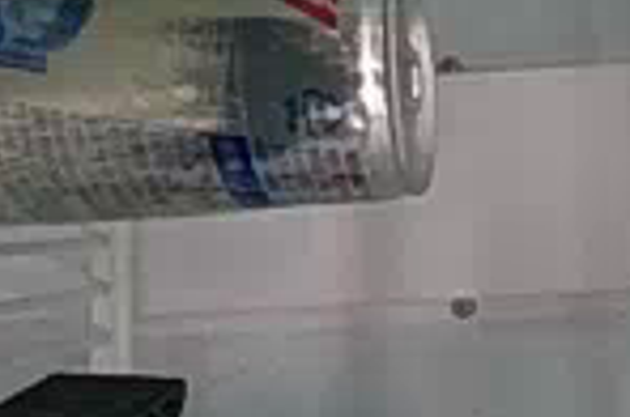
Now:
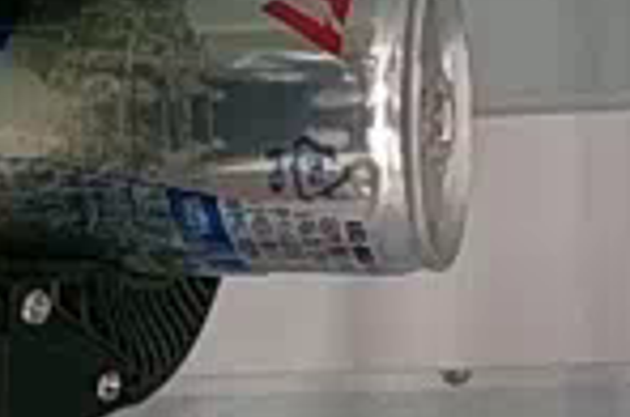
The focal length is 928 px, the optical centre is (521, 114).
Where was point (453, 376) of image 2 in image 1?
[461, 309]
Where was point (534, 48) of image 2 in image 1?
[531, 11]
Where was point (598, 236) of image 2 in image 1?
[592, 178]
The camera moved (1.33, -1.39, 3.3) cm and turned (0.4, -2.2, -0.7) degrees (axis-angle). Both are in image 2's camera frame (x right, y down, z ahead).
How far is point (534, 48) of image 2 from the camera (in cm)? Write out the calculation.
Same point in image 1: (531, 11)
Lens distortion: small
Without the rotation = (531, 11) rotated by (-0.4, 2.2, 0.7) degrees = (568, 18)
Disparity in x = 568 - 534 = 34 px
Pixels from centre = 568 - 521 = 47 px
Depth = (focal length * move right - pixels from centre * move ahead) / disparity = (928 * 1.33 - 47 * 3.3) / 34 = (1234.24 - 155.1) / 34 = 1079.14 / 34 = 31.7 cm
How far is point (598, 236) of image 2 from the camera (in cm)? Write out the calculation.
Same point in image 1: (592, 178)
Lens distortion: small
Without the rotation = (592, 178) rotated by (-0.4, 2.2, 0.7) degrees = (627, 186)
Disparity in y = 186 - 236 = -50 px
Pixels from centre = 186 - 114 = 72 px
Depth = (focal length * move down - pixels from centre * move ahead) / disparity = (928 * (-1.39) - 72 * 3.3) / (-50) = (-1289.92 - 237.6) / (-50) = -1527.52 / (-50) = 30.6 cm
